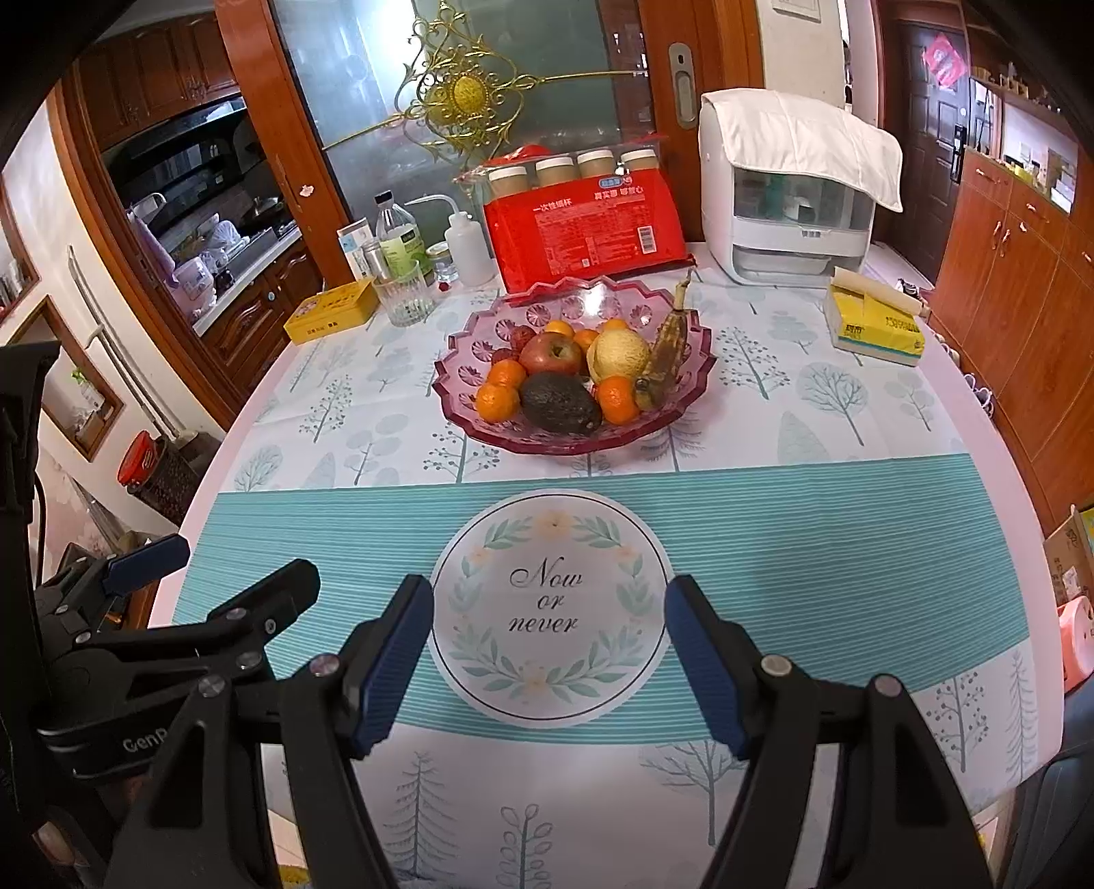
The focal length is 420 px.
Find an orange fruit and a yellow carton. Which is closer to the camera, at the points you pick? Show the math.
Orange fruit: at (496, 403), depth: about 36.9 cm
Yellow carton: at (343, 307), depth: about 63.0 cm
Depths: 36.9 < 63.0
Closer to the camera: orange fruit
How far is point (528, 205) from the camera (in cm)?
49.2
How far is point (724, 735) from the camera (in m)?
0.071
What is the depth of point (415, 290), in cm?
58.2
